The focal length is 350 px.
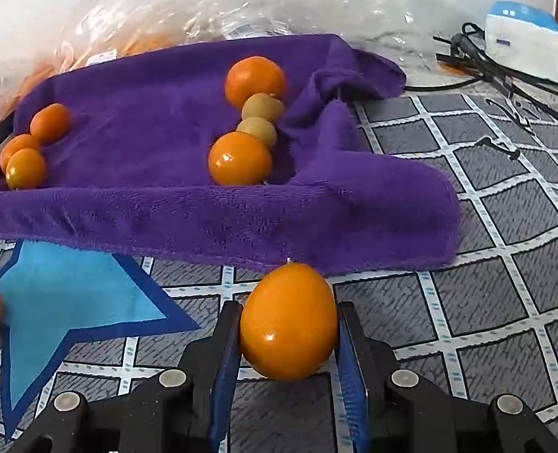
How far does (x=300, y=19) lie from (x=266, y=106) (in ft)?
0.552

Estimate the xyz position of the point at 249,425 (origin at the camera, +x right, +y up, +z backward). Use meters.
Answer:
(-0.011, -0.069, -0.109)

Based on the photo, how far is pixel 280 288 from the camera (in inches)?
4.32

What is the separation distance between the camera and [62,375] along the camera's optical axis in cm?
12.8

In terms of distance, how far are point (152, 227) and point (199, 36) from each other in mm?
246

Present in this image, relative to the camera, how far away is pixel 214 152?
0.579ft

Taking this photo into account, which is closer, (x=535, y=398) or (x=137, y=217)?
(x=535, y=398)

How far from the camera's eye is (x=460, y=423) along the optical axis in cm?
6.4

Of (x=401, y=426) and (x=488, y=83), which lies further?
(x=488, y=83)

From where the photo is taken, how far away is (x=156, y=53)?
0.970ft

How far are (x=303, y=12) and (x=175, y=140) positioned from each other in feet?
0.664

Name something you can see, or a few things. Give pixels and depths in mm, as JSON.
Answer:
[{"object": "purple towel", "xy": [179, 209], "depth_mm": 145}, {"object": "orange fruit", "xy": [289, 321], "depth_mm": 102}]

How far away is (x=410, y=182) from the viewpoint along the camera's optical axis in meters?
0.136

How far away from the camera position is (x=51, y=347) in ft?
0.454

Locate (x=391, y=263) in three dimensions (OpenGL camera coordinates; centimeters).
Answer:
(4.7, -1.6, -14.3)

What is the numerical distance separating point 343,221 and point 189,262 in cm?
7.5

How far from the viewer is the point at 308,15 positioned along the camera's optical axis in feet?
1.032

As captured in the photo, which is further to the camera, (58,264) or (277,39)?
(277,39)
